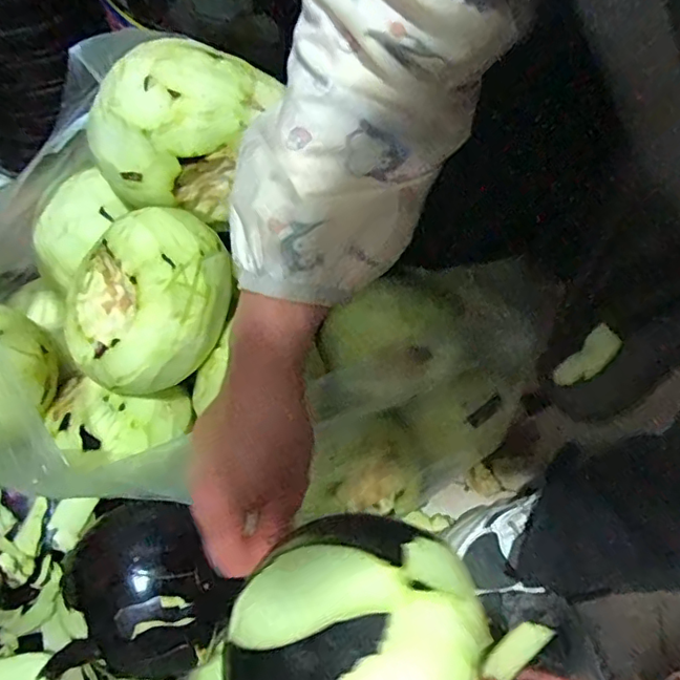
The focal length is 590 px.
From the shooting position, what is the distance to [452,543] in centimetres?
54.5

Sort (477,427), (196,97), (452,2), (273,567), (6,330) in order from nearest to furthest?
1. (273,567)
2. (452,2)
3. (196,97)
4. (6,330)
5. (477,427)

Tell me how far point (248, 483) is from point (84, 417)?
0.190 m

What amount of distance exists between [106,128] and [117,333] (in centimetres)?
14.0

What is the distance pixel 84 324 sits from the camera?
0.404 metres

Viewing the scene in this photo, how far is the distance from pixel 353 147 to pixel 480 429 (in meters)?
0.313

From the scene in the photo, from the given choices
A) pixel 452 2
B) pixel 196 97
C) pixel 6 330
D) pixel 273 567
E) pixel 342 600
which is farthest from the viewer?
pixel 6 330

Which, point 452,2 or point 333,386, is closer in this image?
point 452,2

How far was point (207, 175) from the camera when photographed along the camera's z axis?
1.394 ft

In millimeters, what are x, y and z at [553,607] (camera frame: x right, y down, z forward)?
(169, 211, 470)

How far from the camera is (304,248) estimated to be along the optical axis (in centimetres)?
28.5

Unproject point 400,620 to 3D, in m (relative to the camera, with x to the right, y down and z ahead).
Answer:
(0.018, 0.085, 0.179)

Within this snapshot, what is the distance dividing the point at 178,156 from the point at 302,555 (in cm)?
29.5

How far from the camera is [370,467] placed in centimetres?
49.4

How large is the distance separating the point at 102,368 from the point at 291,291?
173 mm

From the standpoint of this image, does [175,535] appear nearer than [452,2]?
No

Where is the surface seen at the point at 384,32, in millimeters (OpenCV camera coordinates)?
(21, -145, 280)

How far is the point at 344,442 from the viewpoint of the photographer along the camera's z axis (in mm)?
477

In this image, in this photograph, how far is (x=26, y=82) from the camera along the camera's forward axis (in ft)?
1.976

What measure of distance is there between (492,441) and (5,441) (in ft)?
1.307

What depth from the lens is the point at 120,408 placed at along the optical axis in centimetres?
45.2

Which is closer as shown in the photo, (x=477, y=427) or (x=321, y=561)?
(x=321, y=561)

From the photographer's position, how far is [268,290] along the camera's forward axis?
307 mm
